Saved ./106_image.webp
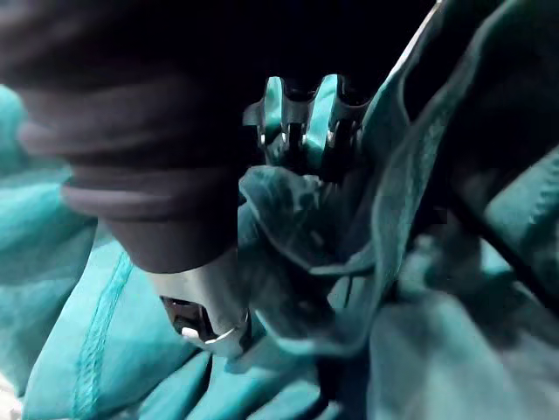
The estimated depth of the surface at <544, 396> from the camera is 8.1 centimeters.
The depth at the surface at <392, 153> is 9.7 centimeters.
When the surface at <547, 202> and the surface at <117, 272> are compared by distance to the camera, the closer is the surface at <547, 202>.
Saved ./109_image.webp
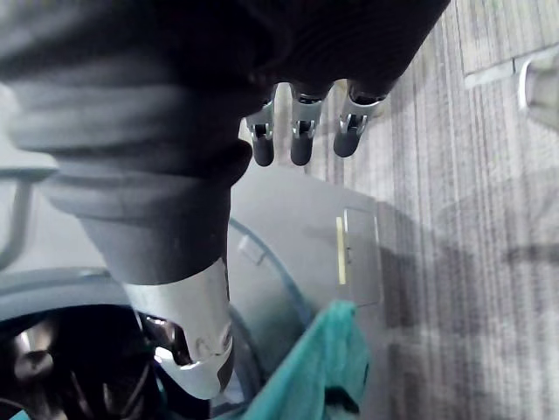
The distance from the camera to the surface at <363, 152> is 48.6 centimeters.
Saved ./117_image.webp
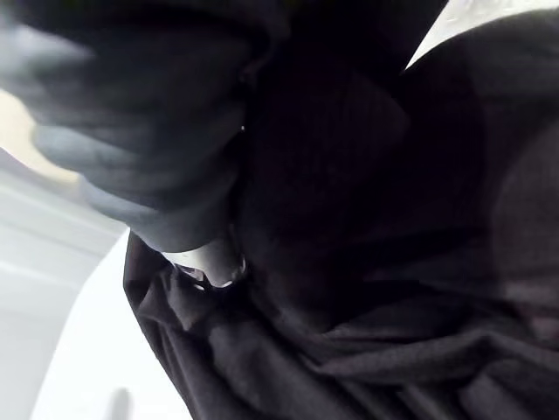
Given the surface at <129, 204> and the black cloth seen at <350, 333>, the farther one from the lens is the black cloth seen at <350, 333>.
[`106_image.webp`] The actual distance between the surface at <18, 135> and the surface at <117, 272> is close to 5.6 centimeters.
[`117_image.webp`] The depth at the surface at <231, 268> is 9.4 centimeters.
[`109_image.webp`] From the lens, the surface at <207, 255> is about 6.2 centimeters away.
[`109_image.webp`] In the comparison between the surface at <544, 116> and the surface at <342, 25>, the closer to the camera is the surface at <342, 25>.
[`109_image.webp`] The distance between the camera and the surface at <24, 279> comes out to 15.3 centimeters.
